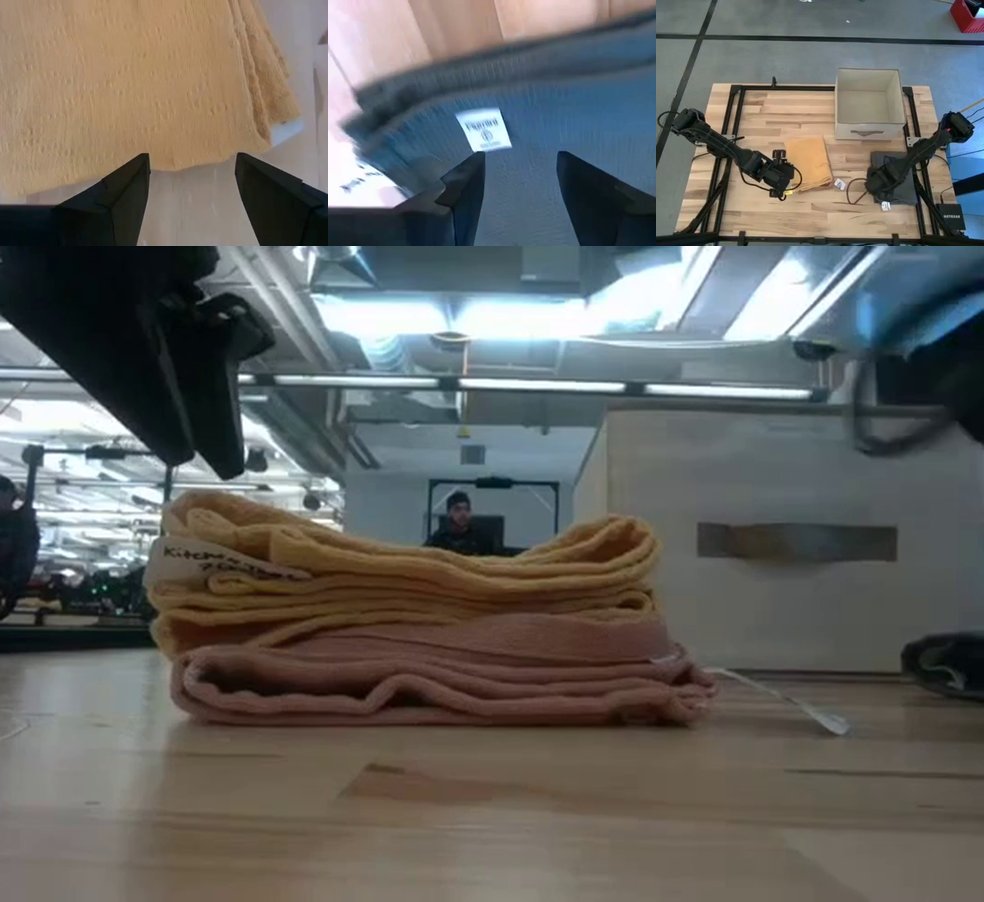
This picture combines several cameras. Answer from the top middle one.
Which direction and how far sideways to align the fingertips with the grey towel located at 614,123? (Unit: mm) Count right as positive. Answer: +56
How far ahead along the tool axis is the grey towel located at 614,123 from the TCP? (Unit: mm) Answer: 30
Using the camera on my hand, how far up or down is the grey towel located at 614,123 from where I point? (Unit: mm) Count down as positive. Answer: -9
